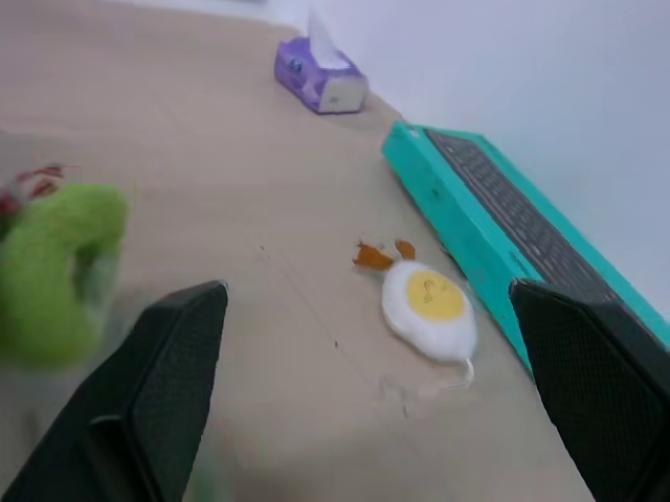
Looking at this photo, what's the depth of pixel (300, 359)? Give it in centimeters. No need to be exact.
Maybe 30 cm.

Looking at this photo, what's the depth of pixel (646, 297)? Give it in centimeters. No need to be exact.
Maybe 51 cm.

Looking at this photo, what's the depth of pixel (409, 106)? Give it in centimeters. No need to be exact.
Maybe 70 cm.

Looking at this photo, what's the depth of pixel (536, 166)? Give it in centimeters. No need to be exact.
Maybe 57 cm.

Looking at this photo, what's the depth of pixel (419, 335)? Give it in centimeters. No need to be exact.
Maybe 32 cm.

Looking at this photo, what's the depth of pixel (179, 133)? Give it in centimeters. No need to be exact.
Maybe 45 cm.

